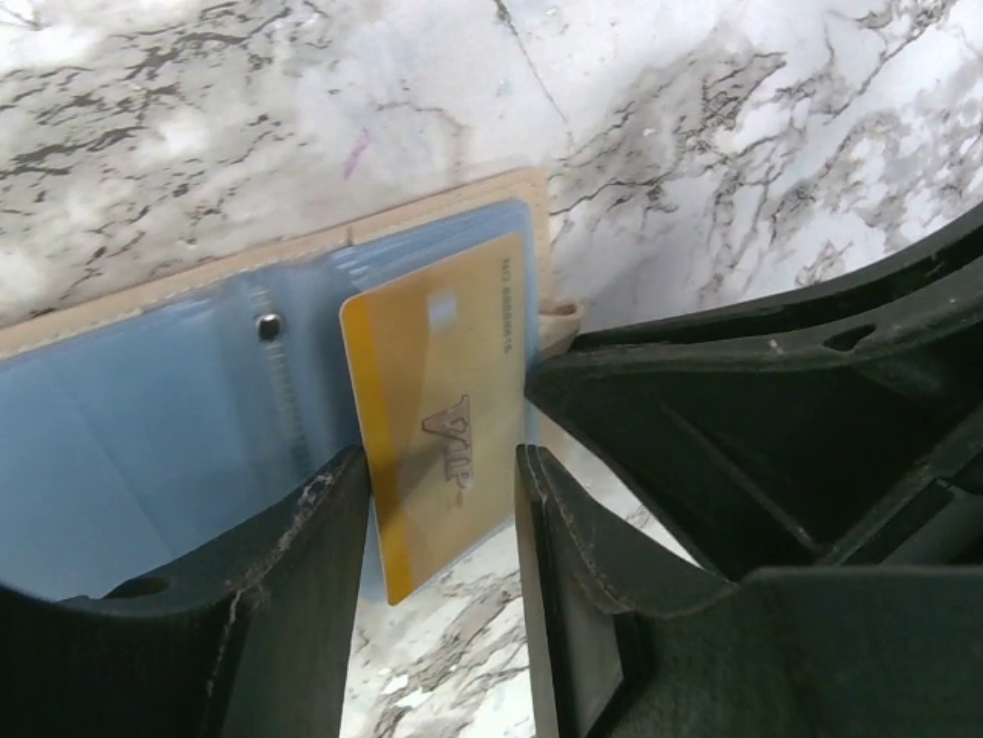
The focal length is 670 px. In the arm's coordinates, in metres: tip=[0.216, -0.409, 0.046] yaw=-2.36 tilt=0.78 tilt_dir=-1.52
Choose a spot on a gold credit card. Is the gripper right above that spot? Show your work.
Gold credit card: at (432, 328)
Spot straight below the gripper: (416, 439)
Offset right in the image ~ 0.005 m
Offset up in the image ~ 0.026 m
Image right, in the arm's axes = (cos(yaw), sin(yaw)) = (cos(-2.36), sin(-2.36)) = (-0.710, -0.704)
Image up, in the arm's axes = (-sin(yaw), cos(yaw)) = (0.704, -0.710)
Move = offset right * image right + offset up * image up = 0.005 * (-0.710, -0.704) + 0.026 * (0.704, -0.710) = (0.015, -0.022) m
Goal = tip + move = (0.216, -0.409) + (0.015, -0.022) = (0.231, -0.431) m
Distance to move = sqrt(0.015**2 + (-0.022)**2) = 0.027 m
Lined up (within 0.02 m)? 0.027 >= 0.02, so no
